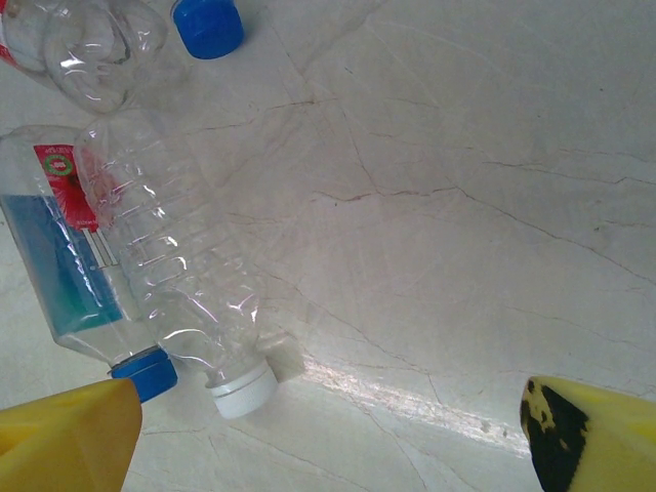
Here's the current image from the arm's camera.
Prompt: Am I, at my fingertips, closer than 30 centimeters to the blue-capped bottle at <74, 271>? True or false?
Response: true

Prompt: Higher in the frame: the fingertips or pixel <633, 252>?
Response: pixel <633, 252>

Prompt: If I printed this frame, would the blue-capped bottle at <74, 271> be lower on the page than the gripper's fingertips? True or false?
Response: false

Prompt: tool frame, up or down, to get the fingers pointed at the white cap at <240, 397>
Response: down

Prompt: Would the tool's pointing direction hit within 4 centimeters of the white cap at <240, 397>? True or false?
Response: false

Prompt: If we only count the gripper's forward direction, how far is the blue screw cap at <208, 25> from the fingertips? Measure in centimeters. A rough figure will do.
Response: ~14 centimeters

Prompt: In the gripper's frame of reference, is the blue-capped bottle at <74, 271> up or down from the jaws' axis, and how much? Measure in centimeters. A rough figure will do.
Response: down 3 centimeters

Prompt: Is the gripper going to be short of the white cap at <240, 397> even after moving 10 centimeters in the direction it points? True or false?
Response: false

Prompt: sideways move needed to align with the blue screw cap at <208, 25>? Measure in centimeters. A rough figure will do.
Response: left 6 centimeters

